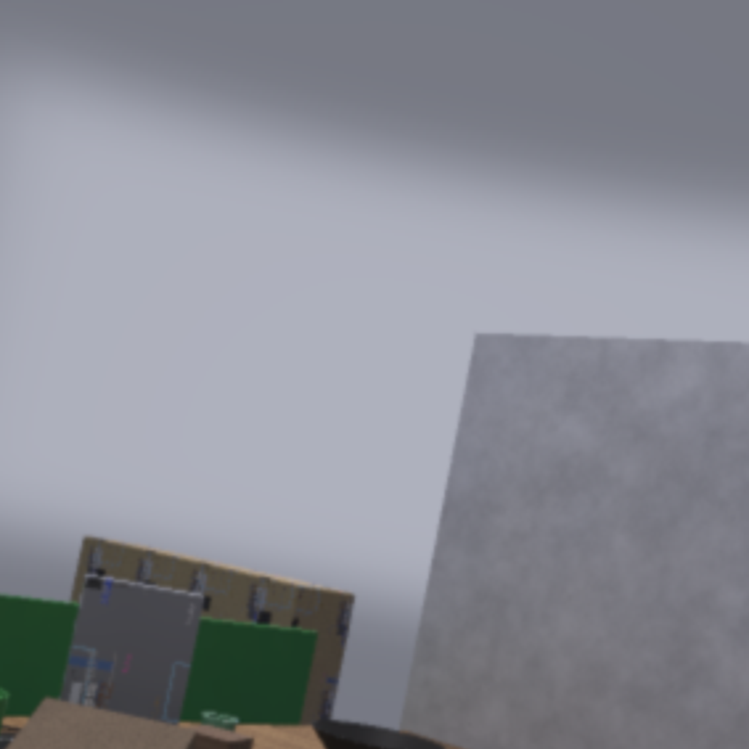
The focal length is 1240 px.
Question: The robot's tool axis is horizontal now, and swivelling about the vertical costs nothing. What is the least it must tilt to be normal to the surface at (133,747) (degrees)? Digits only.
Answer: 63

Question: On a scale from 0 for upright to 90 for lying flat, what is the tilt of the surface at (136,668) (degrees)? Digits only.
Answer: 0

